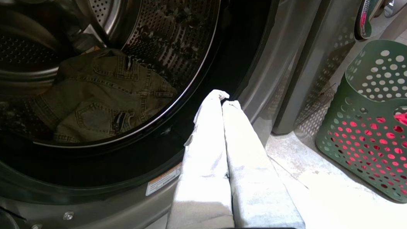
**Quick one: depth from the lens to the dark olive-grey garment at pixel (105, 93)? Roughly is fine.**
around 53 cm

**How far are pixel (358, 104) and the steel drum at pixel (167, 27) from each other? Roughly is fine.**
around 52 cm

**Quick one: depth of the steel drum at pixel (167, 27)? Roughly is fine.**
around 67 cm

